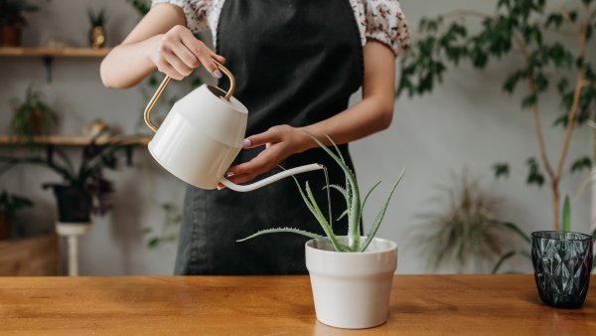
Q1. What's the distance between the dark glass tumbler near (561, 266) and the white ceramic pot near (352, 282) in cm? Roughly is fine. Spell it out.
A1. thirty-two centimetres

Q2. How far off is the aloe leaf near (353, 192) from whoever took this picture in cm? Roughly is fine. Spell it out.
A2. one hundred fourteen centimetres

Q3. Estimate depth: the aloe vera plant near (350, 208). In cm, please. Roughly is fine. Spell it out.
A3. one hundred eighteen centimetres

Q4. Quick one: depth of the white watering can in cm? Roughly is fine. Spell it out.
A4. one hundred fifteen centimetres

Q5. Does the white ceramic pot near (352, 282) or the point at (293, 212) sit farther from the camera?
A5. the point at (293, 212)

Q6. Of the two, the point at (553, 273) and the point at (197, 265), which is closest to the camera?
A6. the point at (553, 273)

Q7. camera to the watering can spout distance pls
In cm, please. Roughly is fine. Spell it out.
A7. one hundred fourteen centimetres

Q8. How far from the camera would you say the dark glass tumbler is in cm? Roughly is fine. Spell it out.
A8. one hundred twenty-one centimetres

